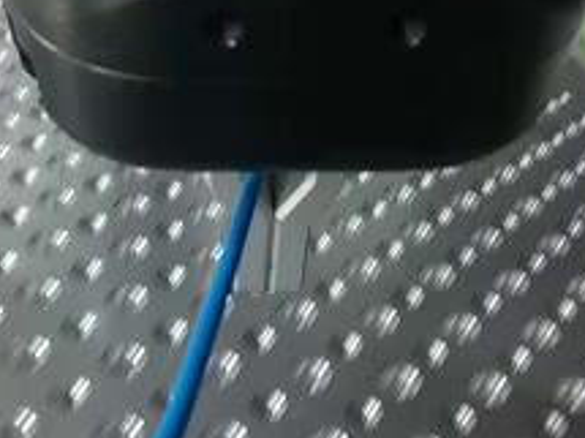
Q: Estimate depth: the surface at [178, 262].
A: It's about 202 millimeters away.
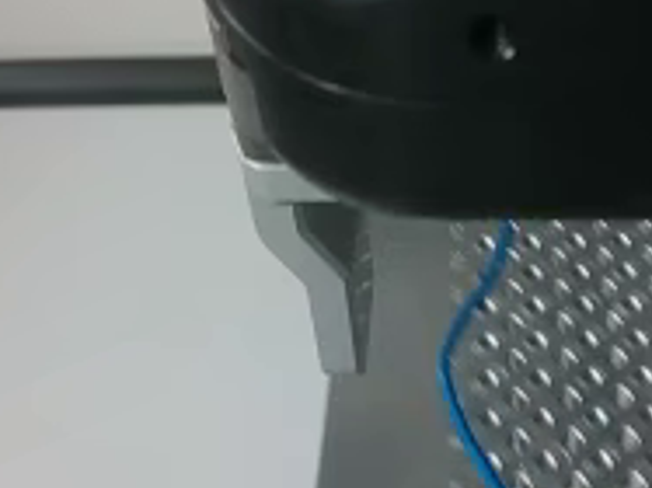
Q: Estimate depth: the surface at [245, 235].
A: It's about 523 millimeters away.
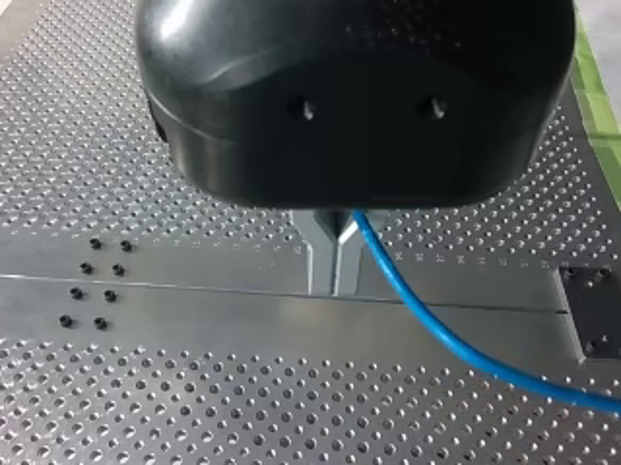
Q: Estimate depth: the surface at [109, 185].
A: It's about 628 millimeters away.
